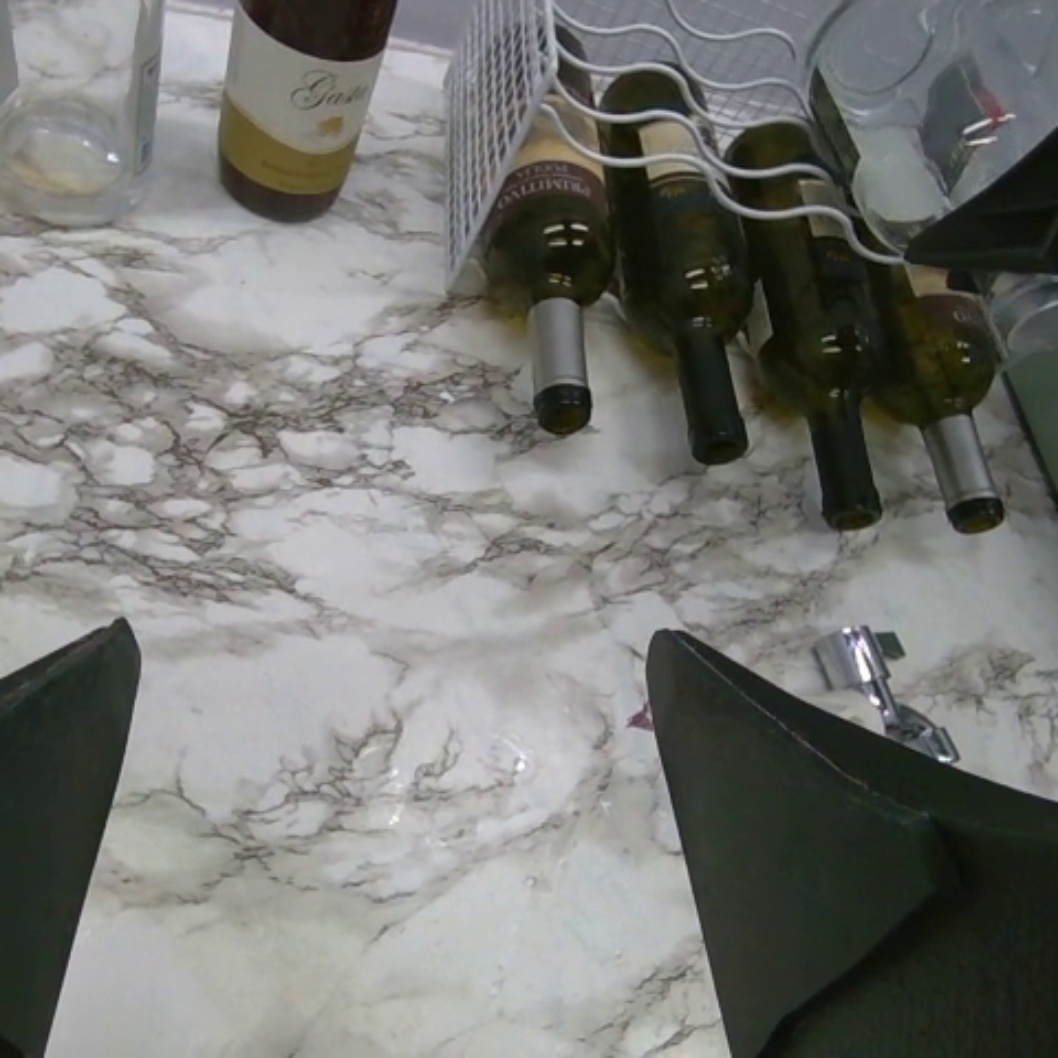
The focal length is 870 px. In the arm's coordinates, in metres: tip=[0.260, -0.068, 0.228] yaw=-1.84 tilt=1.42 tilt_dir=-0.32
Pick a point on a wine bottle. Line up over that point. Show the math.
Wine bottle: at (303, 60)
Going straight down, the gripper lands at: (234, 872)
Gap right in the image ≈ -0.021 m (as if seen from straight overhead; perspective puts the point's pixel right of the landing spot)
Gap up in the image ≈ 0.345 m
Image right, in the arm's axes = (cos(yaw), sin(yaw)) = (cos(-1.84), sin(-1.84)) = (-0.266, -0.964)
Image up, in the arm's axes = (-sin(yaw), cos(yaw)) = (0.964, -0.266)
Move = gap right * image right + gap up * image up = -0.021 * (-0.266, -0.964) + 0.345 * (0.964, -0.266) = (0.338, -0.072) m
Goal = tip + move = (0.260, -0.068) + (0.338, -0.072) = (0.598, -0.140) m
Length of the move = sqrt(0.338^2 + (-0.072)^2) = 0.346 m
Lined up before the move (within 0.02 m)? 0.346 >= 0.02, so no
